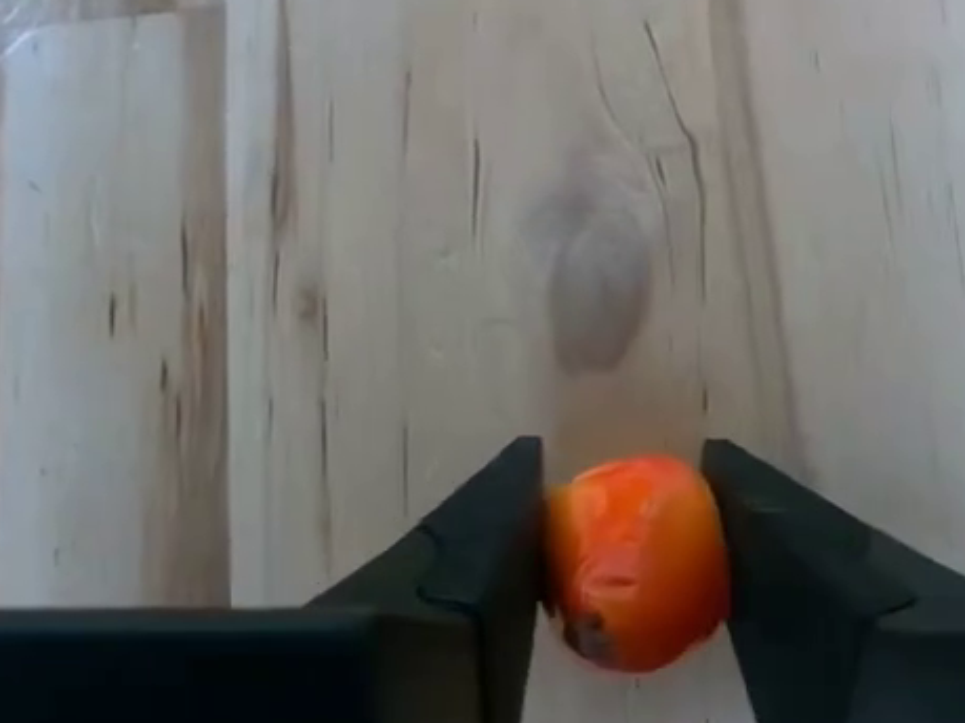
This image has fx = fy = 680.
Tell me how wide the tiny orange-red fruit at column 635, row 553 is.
Somewhere near 2.3 centimetres.
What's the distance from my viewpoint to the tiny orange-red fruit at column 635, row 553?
It's 8.3 centimetres away.
